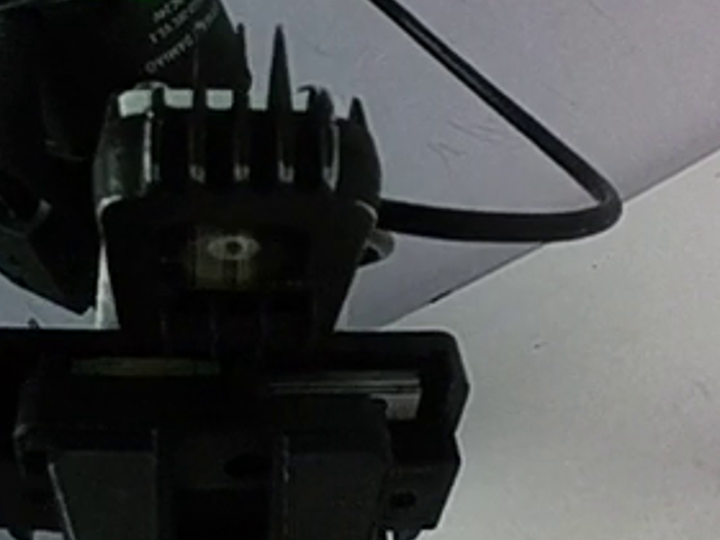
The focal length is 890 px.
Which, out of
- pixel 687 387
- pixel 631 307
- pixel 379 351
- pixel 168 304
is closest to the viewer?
pixel 168 304

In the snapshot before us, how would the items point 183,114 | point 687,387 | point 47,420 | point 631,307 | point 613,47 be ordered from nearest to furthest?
point 183,114 → point 47,420 → point 687,387 → point 631,307 → point 613,47

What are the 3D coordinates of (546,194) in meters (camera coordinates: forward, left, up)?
(0.729, -0.156, 0.062)

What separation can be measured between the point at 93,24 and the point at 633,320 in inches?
19.85

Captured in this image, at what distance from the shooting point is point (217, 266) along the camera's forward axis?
0.123 metres

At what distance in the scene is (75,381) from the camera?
163 mm

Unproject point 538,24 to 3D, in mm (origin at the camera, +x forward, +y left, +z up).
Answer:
(661, -142, 187)

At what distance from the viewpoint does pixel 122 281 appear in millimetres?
126

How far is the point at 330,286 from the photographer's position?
0.132 metres

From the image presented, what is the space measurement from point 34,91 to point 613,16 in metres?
0.561

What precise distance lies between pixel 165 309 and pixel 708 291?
543 mm

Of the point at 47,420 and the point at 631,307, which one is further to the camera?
the point at 631,307

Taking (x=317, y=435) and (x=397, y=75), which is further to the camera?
(x=397, y=75)

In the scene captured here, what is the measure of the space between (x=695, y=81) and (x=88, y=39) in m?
0.629

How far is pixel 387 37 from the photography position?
25.49 inches

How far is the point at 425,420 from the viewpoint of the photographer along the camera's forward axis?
0.621 ft

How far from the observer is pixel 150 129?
3.96 inches

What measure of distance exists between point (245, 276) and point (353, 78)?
55.4cm

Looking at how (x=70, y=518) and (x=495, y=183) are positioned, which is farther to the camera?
(x=495, y=183)

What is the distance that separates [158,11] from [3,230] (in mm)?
113

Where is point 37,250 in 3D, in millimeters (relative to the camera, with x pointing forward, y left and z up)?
(265, 101, 6)

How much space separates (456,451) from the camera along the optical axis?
193mm

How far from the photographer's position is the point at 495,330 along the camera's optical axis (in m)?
0.680
